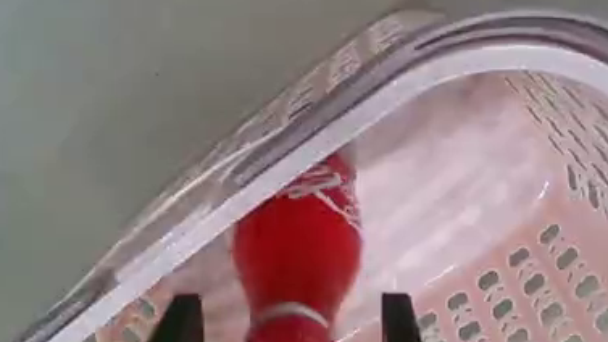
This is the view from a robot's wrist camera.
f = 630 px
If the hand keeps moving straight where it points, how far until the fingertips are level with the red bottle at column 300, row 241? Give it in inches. 3.9 inches
